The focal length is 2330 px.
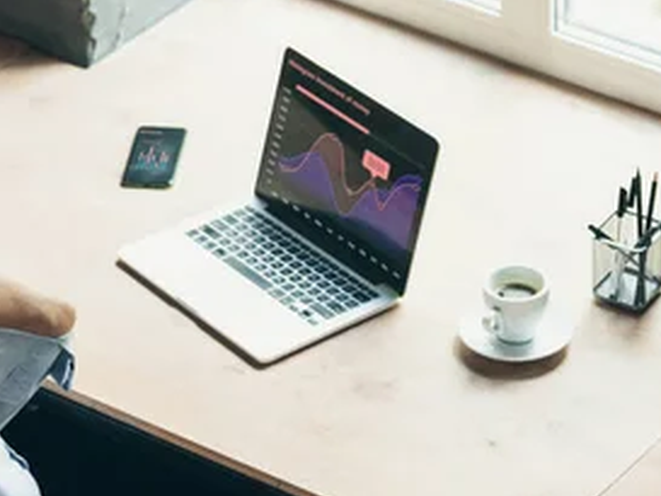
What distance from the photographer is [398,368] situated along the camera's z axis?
3.15 meters

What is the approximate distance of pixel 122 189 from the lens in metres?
3.53

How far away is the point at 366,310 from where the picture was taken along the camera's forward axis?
323cm

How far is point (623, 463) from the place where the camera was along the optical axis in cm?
297

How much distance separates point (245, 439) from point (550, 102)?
960 mm

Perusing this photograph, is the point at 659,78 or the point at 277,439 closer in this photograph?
the point at 277,439

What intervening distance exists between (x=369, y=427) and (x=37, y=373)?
1.77 feet

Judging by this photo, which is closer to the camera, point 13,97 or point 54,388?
point 54,388

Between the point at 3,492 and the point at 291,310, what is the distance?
500 mm

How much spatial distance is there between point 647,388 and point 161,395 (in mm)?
640

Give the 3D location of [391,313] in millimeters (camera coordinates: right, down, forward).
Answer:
(84, 91, 3254)

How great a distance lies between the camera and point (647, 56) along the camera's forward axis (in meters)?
3.66

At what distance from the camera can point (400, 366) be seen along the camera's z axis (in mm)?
3150

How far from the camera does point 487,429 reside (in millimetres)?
3030

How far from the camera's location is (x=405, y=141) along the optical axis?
3184 millimetres

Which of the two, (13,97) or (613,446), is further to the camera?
(13,97)

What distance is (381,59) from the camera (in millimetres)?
3840

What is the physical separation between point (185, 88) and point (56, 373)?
1.14m

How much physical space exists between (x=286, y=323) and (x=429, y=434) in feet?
0.99

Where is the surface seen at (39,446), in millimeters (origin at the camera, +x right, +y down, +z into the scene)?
(-405, 277, 3234)

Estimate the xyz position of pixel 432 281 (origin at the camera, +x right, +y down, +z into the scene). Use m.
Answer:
(0.14, 0.05, 3.31)
